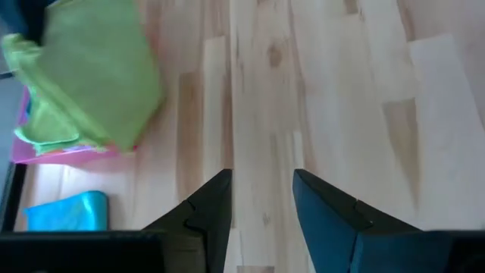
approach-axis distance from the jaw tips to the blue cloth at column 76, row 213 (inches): 8.2
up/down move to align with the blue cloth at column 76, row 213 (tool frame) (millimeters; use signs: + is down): 175
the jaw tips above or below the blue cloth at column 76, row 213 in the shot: above
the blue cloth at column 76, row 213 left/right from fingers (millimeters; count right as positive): -263
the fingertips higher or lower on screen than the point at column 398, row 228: higher
